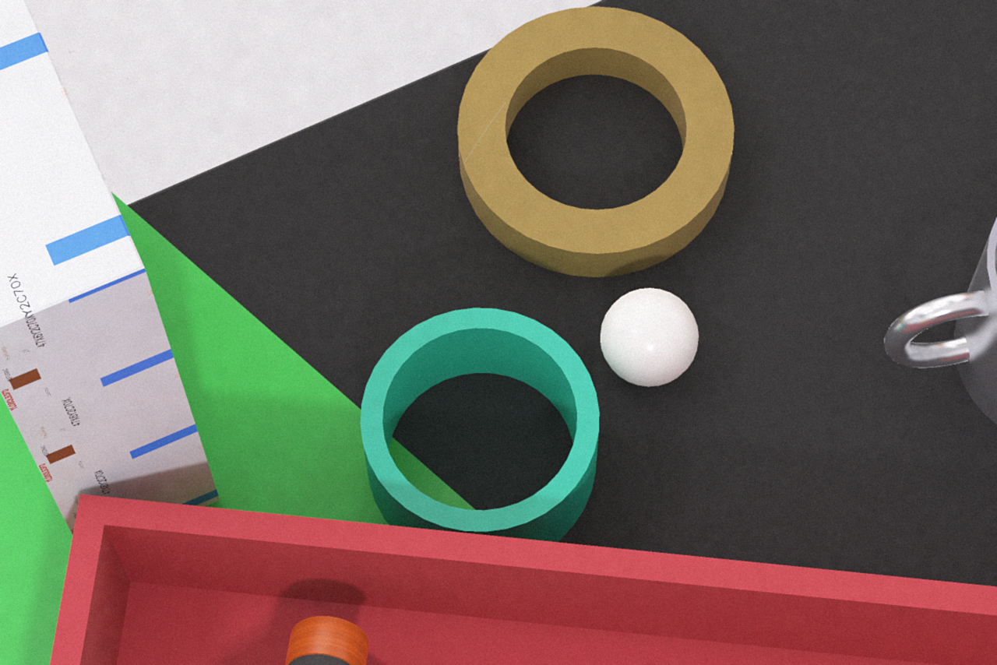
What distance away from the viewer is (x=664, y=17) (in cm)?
114.8

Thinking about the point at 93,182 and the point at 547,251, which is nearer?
the point at 93,182

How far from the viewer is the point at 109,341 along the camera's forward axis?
88.6cm

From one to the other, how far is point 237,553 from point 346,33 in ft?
3.02

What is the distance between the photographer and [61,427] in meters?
0.93

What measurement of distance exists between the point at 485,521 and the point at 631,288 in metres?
0.14

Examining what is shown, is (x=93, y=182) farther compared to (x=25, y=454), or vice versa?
(x=25, y=454)

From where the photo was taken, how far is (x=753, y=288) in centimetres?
109.8

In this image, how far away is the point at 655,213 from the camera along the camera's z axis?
1085 millimetres

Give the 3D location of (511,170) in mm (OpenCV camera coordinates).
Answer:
(5, -67, 1093)

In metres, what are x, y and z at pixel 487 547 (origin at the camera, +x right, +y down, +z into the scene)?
(-0.004, 0.080, 0.976)

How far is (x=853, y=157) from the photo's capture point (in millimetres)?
1121

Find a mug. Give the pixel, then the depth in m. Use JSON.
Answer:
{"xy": [968, 332], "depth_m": 1.055}

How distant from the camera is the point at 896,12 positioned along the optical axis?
114.8 centimetres

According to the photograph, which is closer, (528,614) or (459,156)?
(528,614)

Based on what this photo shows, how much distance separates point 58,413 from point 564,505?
0.21 meters

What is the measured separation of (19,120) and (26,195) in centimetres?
2.8

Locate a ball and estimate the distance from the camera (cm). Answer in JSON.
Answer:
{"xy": [649, 337], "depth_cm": 104.8}

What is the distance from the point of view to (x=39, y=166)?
33.96 inches
